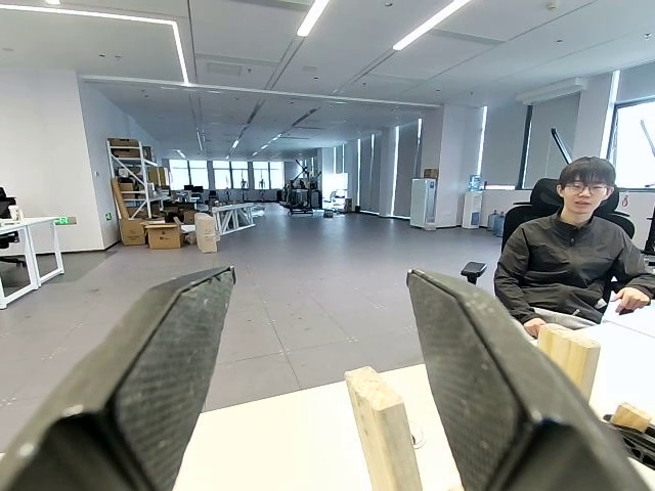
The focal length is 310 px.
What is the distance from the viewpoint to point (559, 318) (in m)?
1.185

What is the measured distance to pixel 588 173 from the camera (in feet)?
3.800

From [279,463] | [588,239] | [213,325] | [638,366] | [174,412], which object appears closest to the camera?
[174,412]

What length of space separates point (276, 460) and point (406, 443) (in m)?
0.305

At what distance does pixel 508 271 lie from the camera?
139.8cm

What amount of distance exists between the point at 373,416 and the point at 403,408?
1.5 centimetres

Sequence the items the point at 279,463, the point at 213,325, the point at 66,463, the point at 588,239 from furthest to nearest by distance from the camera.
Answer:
the point at 588,239, the point at 279,463, the point at 213,325, the point at 66,463

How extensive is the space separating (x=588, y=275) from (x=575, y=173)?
1.333ft

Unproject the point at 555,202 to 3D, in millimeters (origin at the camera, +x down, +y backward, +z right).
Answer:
(-269, -1399, 1028)

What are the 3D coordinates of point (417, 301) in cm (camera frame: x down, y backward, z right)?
(1.2, -9.2, 2.7)

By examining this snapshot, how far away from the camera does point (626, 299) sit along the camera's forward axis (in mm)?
1067

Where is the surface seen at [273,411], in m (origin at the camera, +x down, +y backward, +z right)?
(0.228, -0.472, -0.081)

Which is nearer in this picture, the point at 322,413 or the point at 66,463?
the point at 66,463

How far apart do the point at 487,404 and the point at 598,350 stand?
18.8cm

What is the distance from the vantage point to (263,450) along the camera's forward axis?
0.405 metres

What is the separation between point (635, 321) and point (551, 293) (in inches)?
20.28

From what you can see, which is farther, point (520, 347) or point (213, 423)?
point (213, 423)

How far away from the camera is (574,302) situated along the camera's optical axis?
1.208 meters

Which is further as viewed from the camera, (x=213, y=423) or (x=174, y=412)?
(x=213, y=423)

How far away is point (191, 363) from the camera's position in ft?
0.240

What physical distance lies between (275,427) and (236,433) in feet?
0.175

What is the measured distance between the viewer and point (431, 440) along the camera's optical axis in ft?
1.390

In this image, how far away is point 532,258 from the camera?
4.384 feet
